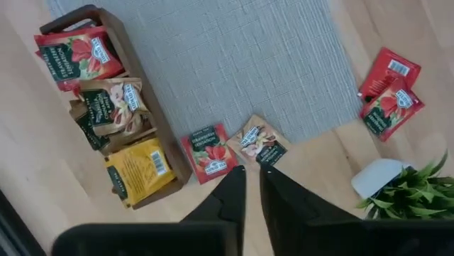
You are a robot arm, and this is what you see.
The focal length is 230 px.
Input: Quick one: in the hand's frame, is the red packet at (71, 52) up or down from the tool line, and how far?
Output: Up by 50 mm.
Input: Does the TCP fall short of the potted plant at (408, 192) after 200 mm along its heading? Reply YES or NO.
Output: NO.
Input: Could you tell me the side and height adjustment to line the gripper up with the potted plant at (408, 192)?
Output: Right by 184 mm / down by 92 mm.
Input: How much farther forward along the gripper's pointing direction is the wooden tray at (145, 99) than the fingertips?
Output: 186 mm.
